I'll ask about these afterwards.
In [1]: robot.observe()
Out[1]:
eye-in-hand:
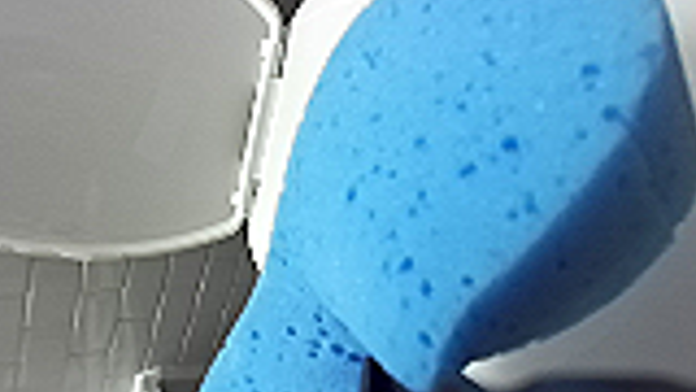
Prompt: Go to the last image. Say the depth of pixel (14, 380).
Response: 71.2 centimetres.

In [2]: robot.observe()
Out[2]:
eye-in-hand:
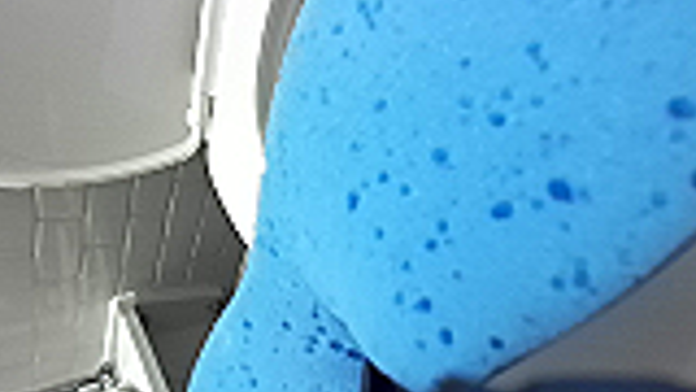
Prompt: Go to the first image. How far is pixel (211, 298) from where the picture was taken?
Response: 91.5 centimetres.

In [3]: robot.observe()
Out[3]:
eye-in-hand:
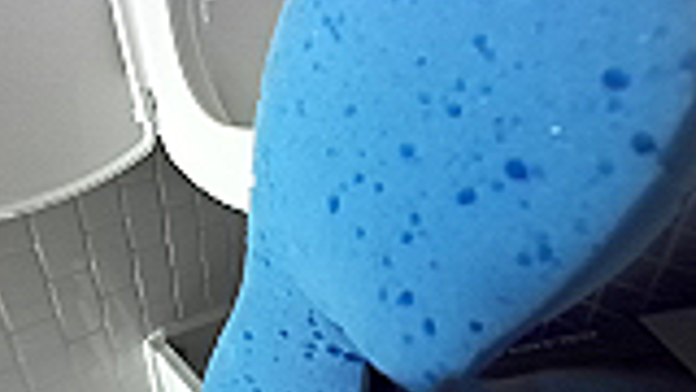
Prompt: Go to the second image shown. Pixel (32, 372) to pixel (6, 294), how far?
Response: 26.6 centimetres.

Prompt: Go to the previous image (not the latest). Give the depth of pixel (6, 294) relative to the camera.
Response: 70.8 centimetres.

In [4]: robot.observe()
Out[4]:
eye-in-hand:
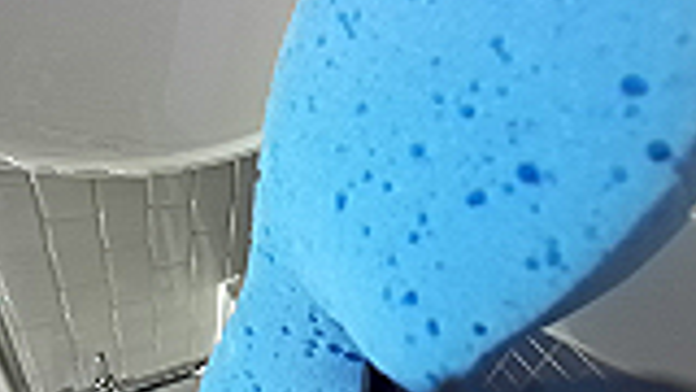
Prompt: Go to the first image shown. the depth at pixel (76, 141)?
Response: 40.5 centimetres.

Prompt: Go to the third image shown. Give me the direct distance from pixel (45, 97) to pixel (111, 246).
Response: 45.5 centimetres.

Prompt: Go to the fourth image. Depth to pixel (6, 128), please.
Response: 29.1 centimetres.

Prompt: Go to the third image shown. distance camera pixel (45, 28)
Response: 40.5 centimetres.

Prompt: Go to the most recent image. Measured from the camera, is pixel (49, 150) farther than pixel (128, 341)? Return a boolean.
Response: False

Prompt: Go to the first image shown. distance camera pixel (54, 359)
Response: 74.2 centimetres.

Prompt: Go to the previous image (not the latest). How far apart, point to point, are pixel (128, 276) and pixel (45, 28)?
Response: 58.5 centimetres.

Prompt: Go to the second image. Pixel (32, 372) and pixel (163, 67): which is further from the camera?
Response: Pixel (32, 372).

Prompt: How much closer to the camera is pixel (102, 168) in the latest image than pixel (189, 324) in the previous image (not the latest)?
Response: 65.0 centimetres.

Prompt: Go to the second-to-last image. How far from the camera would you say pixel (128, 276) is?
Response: 83.2 centimetres.

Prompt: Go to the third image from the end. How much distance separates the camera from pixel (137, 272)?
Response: 87.8 centimetres.

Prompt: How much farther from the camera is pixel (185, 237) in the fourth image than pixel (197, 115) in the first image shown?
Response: 32.0 centimetres.

